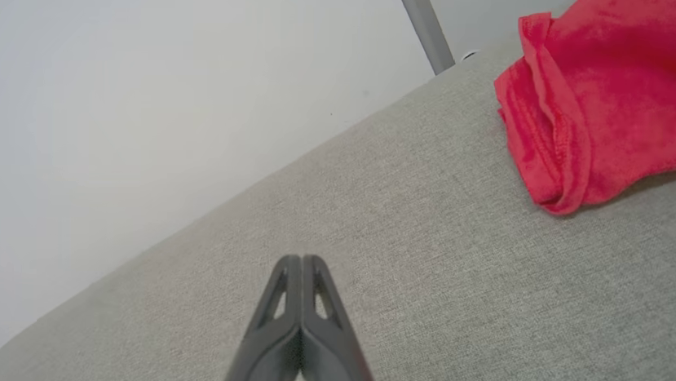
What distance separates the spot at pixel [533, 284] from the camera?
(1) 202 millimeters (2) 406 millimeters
1
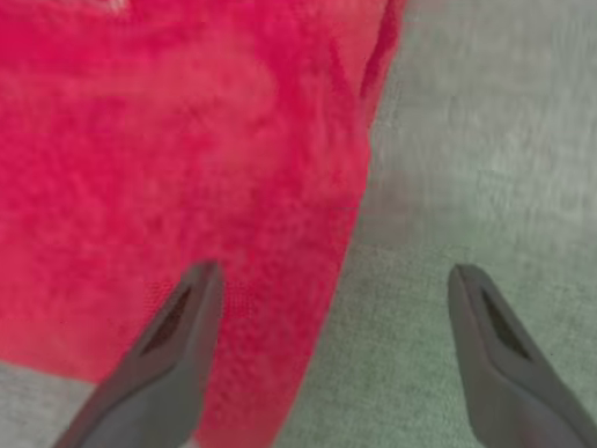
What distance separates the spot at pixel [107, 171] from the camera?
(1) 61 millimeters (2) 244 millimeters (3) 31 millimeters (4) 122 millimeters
4
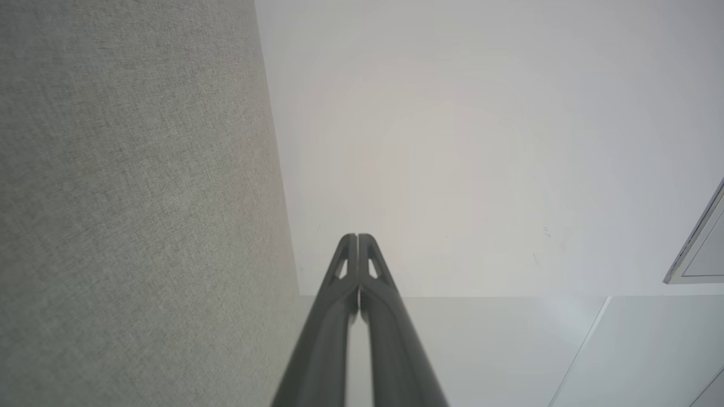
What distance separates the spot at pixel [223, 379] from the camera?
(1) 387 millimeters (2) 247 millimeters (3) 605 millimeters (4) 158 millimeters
2
